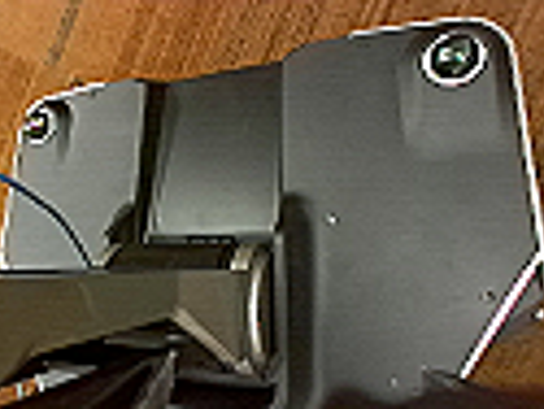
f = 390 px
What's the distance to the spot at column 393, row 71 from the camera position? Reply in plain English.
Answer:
Its depth is about 0.433 metres.
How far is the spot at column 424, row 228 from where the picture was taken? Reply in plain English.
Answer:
It's 0.398 metres away.
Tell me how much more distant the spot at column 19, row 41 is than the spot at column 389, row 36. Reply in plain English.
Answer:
Estimated 0.471 metres.
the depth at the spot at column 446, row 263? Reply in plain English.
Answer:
0.388 metres.
